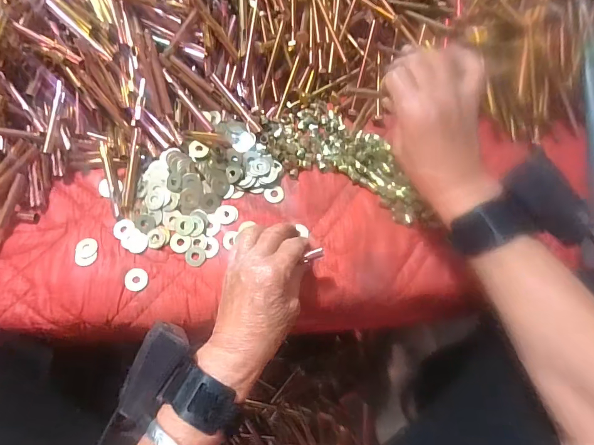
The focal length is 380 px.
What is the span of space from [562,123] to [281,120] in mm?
334

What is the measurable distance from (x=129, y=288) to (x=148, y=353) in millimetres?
107

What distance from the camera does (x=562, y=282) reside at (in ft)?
0.95

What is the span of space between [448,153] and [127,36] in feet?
1.19

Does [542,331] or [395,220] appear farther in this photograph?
[395,220]

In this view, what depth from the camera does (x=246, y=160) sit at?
43.2 cm

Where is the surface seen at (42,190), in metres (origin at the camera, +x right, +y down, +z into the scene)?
(-0.280, -0.036, 0.402)

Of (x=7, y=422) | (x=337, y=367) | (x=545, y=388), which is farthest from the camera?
(x=337, y=367)

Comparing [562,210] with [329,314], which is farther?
[329,314]

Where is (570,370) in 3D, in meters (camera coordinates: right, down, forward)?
(0.185, 0.101, 0.268)

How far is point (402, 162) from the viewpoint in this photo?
0.36 metres

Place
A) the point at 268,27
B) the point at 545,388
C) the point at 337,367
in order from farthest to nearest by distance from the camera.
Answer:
the point at 337,367 > the point at 268,27 > the point at 545,388

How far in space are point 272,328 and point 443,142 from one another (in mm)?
213

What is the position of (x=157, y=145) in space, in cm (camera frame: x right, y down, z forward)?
(-16.0, -8.8, 42.6)

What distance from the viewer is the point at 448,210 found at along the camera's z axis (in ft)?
1.11

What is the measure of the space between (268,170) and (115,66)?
0.20 m

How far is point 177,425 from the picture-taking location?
0.28 meters

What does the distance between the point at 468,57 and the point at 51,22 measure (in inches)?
17.05

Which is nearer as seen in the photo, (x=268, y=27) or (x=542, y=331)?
(x=542, y=331)

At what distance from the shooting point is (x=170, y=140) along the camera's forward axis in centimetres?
43.1

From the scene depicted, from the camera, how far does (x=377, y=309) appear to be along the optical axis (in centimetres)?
40.9

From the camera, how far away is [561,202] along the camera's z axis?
290mm

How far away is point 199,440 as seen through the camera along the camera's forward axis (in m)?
0.28
